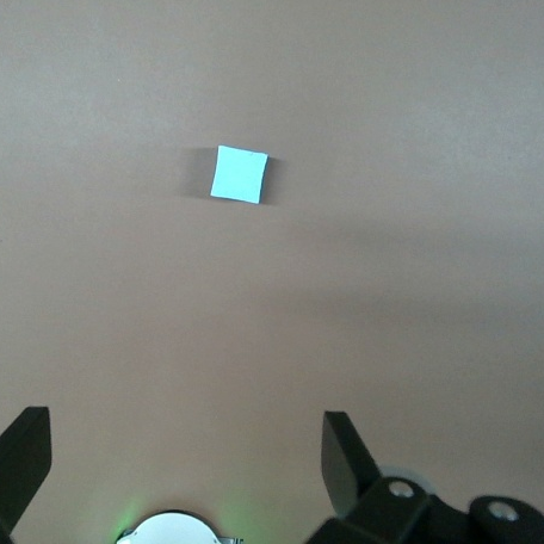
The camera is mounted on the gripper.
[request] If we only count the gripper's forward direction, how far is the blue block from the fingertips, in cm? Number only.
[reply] 39.6
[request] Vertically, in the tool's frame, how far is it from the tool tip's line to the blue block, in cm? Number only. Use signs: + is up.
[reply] 13.9
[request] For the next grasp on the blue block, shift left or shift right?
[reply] right
